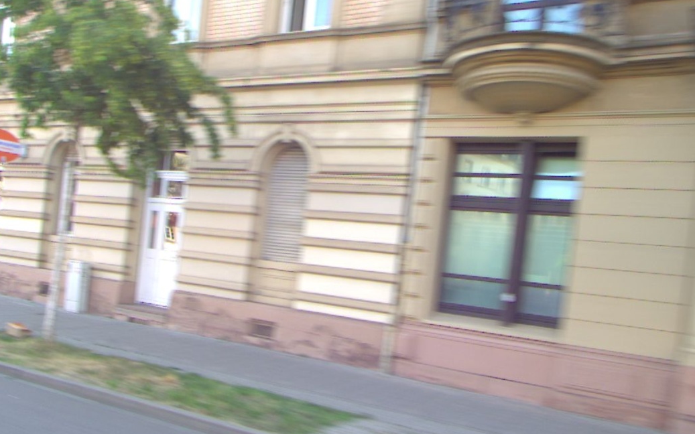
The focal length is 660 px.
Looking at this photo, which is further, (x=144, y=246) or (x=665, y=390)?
(x=144, y=246)

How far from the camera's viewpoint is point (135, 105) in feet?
34.8

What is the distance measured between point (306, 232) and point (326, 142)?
4.81 feet

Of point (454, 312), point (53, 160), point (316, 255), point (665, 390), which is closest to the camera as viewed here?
point (665, 390)

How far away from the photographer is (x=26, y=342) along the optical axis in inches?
368

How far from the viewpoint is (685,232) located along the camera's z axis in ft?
27.2

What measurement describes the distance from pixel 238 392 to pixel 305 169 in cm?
515

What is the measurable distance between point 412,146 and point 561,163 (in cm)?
219

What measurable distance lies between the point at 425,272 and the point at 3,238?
10.7 meters

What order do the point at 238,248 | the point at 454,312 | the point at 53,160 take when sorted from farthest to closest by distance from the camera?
the point at 53,160
the point at 238,248
the point at 454,312

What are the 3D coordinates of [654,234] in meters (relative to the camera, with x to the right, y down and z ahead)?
(3.81, 0.23, 8.44)

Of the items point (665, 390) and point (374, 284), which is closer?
point (665, 390)

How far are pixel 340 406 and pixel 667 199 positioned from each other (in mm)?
4717

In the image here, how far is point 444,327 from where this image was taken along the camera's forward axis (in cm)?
963

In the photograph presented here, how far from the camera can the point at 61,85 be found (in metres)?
9.39

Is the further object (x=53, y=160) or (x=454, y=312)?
(x=53, y=160)

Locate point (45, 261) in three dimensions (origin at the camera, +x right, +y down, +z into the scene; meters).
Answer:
(-6.84, 0.97, 14.64)

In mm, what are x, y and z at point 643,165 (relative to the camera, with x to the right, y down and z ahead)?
(3699, -604, 8606)

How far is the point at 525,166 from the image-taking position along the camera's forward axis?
31.2 ft

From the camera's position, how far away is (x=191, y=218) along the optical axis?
1243 centimetres

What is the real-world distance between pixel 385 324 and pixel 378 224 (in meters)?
1.53

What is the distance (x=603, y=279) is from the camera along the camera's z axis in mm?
8673

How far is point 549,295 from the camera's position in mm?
9366
